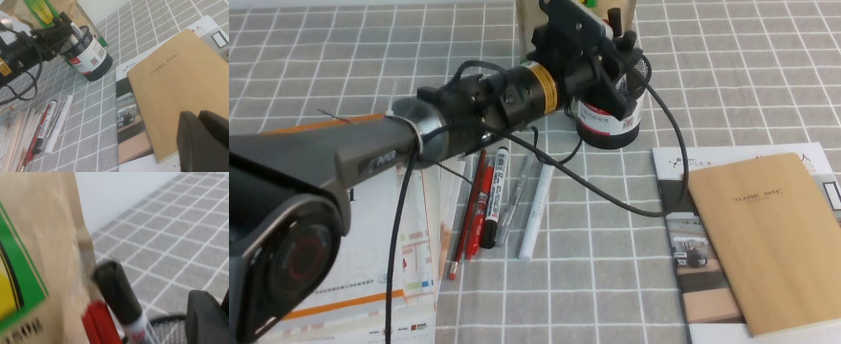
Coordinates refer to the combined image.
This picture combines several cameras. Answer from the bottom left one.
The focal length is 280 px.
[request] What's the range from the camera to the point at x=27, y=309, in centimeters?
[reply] The depth is 13.9 centimeters.
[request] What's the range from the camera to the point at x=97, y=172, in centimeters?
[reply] The depth is 45.2 centimeters.
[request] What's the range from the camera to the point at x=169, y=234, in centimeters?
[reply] The depth is 44.4 centimeters.
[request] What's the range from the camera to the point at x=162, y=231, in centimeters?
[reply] The depth is 45.4 centimeters.
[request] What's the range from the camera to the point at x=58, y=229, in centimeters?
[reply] The depth is 15.5 centimeters.
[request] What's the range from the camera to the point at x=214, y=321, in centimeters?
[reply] The depth is 8.5 centimeters.
